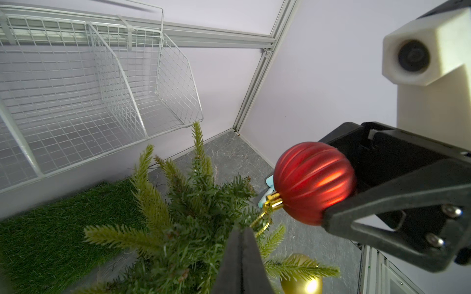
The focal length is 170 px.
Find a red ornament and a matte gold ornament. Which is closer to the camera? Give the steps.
Red ornament: pixel (314, 180), depth ≈ 9.9 cm
Matte gold ornament: pixel (298, 284), depth ≈ 21.6 cm
Depths: 9.9 < 21.6
Closer to the camera: red ornament
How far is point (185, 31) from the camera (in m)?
0.333
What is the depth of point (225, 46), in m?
0.449
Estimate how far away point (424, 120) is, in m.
0.117
